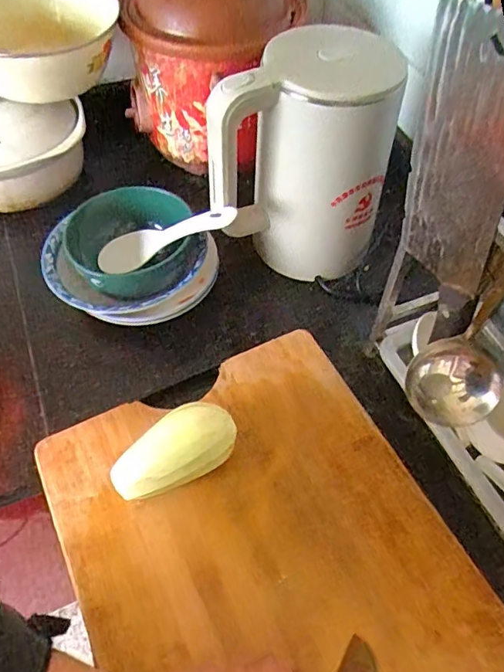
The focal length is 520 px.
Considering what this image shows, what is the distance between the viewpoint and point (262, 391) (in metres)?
0.53

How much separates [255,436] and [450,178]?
284 millimetres

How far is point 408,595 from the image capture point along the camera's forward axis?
0.42 meters

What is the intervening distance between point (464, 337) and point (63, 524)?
0.37m

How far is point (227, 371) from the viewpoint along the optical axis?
0.54 metres

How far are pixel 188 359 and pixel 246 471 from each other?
0.16 metres

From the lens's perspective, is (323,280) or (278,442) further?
(323,280)

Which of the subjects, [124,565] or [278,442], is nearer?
[124,565]

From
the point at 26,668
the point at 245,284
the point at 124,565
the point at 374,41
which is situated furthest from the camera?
the point at 245,284

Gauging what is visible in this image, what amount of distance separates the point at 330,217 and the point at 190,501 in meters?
0.34

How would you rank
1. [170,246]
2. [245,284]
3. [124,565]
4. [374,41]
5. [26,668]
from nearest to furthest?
[26,668]
[124,565]
[374,41]
[170,246]
[245,284]

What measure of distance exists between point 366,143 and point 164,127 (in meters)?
0.31

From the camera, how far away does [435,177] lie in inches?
14.16

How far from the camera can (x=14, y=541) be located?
3.461ft

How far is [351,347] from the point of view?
0.59 metres

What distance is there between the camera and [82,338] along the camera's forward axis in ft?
1.90

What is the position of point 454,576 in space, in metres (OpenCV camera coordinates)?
(0.168, 0.199, 0.433)

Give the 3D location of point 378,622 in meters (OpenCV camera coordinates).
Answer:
(0.099, 0.223, 0.410)

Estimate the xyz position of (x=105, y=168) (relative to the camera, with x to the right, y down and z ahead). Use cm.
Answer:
(-22.2, -25.4, 78.6)

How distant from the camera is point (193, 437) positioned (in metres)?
0.43

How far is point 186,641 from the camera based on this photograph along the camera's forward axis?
407mm

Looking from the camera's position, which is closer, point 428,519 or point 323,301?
point 428,519

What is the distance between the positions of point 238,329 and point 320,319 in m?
0.10
